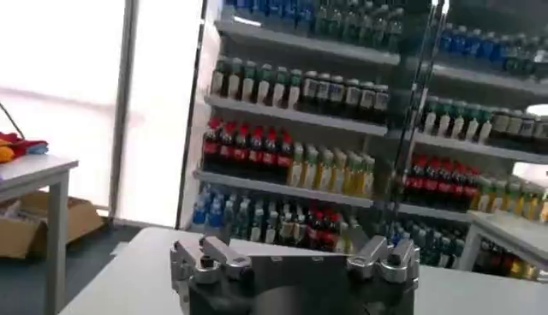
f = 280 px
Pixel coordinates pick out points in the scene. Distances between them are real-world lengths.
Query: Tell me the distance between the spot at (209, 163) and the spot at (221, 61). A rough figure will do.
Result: 0.5 metres
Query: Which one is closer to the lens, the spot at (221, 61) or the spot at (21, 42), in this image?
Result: the spot at (221, 61)
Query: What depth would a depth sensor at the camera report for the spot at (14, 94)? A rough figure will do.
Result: 1.9 metres
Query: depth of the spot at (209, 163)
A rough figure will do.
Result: 1.4 metres
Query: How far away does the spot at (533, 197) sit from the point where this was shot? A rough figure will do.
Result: 1.4 metres
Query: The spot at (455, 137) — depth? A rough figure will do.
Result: 1.4 metres
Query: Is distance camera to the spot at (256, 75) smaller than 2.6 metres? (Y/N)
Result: Y
